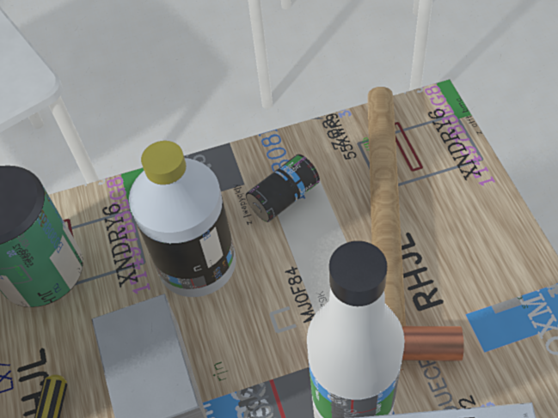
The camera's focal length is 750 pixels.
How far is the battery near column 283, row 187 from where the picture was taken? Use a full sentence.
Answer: From where the picture was taken, the battery near column 283, row 187 is about 65.8 cm away.
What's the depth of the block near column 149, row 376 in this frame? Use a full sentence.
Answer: From where the picture was taken, the block near column 149, row 376 is about 54.0 cm away.
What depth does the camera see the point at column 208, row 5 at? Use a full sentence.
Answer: The image puts the point at column 208, row 5 at a depth of 220.9 cm.
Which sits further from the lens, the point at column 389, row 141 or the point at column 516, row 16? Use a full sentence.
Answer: When the point at column 516, row 16 and the point at column 389, row 141 are compared by camera distance, the farther is the point at column 516, row 16.
